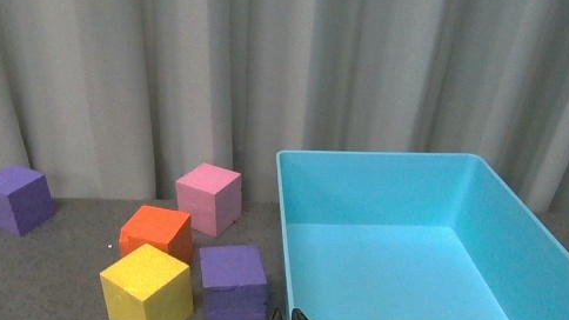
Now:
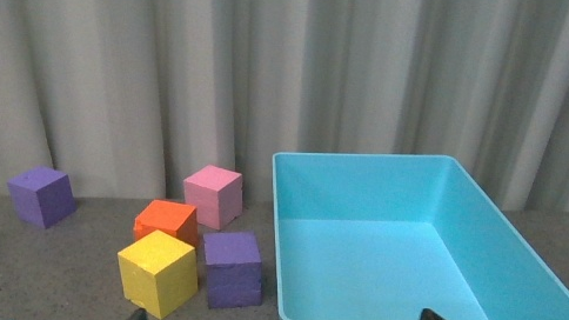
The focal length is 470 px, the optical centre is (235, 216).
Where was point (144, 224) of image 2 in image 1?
[130, 235]
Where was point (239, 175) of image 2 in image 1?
[238, 175]
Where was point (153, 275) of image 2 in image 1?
[141, 302]
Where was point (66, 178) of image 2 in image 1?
[43, 179]
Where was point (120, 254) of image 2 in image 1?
[103, 275]
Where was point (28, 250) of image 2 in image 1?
[1, 262]
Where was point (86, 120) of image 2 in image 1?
[65, 113]
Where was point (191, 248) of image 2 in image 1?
[184, 267]
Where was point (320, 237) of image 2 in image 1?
[329, 245]
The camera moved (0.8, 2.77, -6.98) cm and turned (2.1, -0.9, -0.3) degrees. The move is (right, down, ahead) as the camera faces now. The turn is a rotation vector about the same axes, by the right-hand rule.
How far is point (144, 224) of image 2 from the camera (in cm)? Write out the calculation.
Match in image 1: (130, 235)
Lens distortion: small
Without the rotation = (130, 235) rotated by (-2.1, 0.9, 0.3) degrees = (137, 252)
Disparity in y = 252 − 224 = 28 px
Pixels from centre = 252 − 216 = 36 px
Depth = (focal length × move down − pixels from centre × move ahead) ÷ disparity = (470 × 2.77 − 36 × (-6.98)) ÷ 28 = (1301.9 − (-251.28)) ÷ 28 = 1553.18 ÷ 28 = 55.5 cm
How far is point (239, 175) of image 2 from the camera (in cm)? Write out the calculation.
Match in image 1: (238, 175)
Lens distortion: small
Without the rotation = (238, 175) rotated by (-2.1, 0.9, 0.3) degrees = (246, 192)
Disparity in y = 192 − 175 = 17 px
Pixels from centre = 192 − 216 = -24 px
Depth = (focal length × move down − pixels from centre × move ahead) ÷ disparity = (470 × 2.77 − (-24) × (-6.98)) ÷ 17 = (1301.9 − 167.52) ÷ 17 = 1134.38 ÷ 17 = 66.7 cm
